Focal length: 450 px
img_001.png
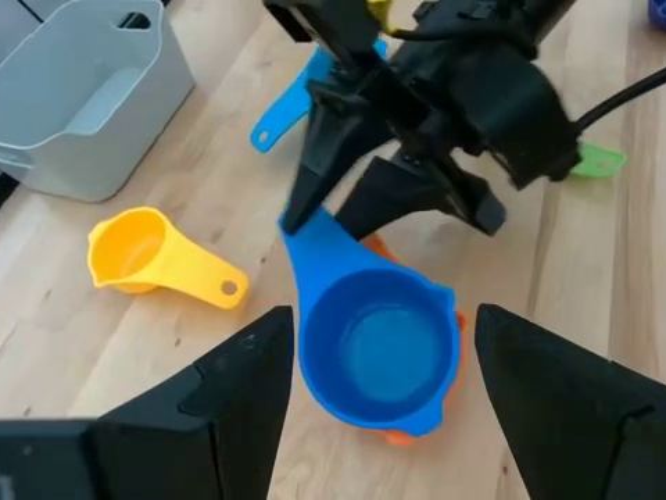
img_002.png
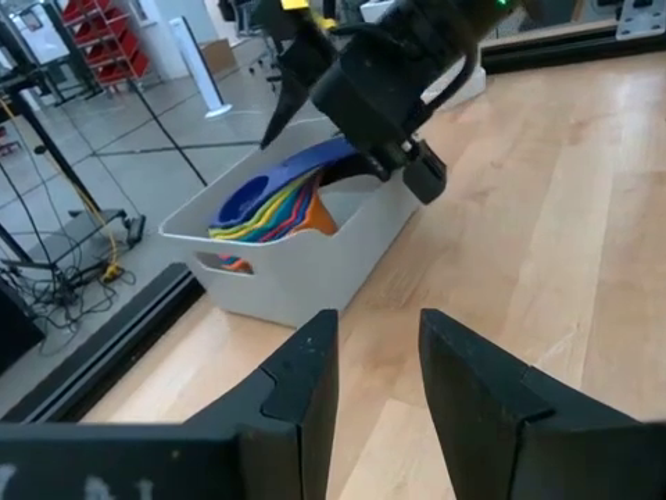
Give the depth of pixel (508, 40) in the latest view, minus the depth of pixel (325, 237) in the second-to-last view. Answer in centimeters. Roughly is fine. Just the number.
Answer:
41
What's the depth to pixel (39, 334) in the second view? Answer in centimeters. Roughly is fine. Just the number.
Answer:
199
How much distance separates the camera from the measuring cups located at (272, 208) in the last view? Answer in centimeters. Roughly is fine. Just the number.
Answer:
31
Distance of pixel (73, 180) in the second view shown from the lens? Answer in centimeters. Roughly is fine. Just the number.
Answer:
265
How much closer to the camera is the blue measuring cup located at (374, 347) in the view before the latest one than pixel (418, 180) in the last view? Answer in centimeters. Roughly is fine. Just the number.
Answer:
7
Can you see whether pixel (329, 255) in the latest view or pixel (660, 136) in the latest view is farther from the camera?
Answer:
pixel (660, 136) in the latest view
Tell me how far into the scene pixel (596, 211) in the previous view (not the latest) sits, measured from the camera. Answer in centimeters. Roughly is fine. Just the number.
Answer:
30
